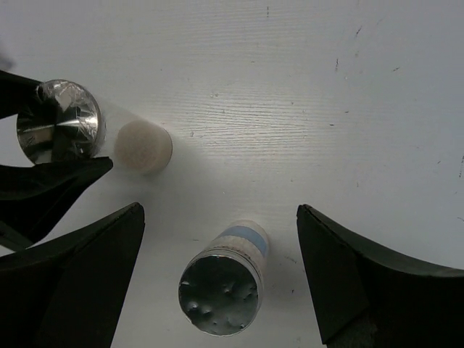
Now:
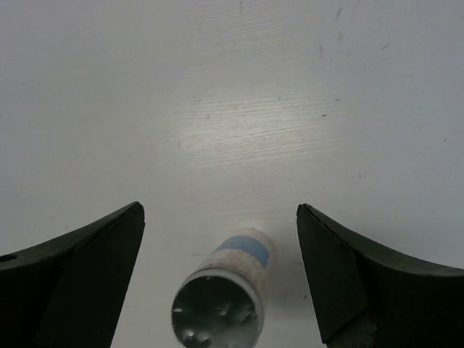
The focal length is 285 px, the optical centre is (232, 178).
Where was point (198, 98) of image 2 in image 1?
[216, 92]
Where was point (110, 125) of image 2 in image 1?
[127, 106]
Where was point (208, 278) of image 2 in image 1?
[216, 257]
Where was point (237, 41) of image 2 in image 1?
[260, 44]
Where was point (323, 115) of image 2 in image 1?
[331, 125]
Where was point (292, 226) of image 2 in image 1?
[289, 224]
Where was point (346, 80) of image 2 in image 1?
[356, 95]
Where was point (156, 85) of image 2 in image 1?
[177, 75]
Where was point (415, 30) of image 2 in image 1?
[426, 57]
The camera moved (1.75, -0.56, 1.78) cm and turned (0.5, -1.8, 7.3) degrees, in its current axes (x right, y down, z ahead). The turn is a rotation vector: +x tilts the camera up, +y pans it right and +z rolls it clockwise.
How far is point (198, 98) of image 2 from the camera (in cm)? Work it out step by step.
Same point in image 1: (216, 92)
Lens distortion: small
Without the rotation = (216, 92) rotated by (-0.5, 1.8, -7.3) degrees = (214, 97)
Shift in x = 214 - 198 = 16 px
Pixels from centre = 214 - 232 = -18 px
Depth = (focal length · move right - pixels from centre · move ahead) / shift = (285 · 1.75 - (-18) · 1.78) / 16 = (498.75 - (-32.04)) / 16 = 530.79 / 16 = 33.2 cm
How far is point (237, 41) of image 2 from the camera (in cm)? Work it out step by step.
Same point in image 1: (260, 44)
Lens distortion: small
Without the rotation = (260, 44) rotated by (-0.5, 1.8, -7.3) degrees = (252, 44)
Shift in x = 252 - 237 = 15 px
Pixels from centre = 252 - 232 = 20 px
Depth = (focal length · move right - pixels from centre · move ahead) / shift = (285 · 1.75 - 20 · 1.78) / 15 = (498.75 - 35.6) / 15 = 463.15 / 15 = 30.9 cm
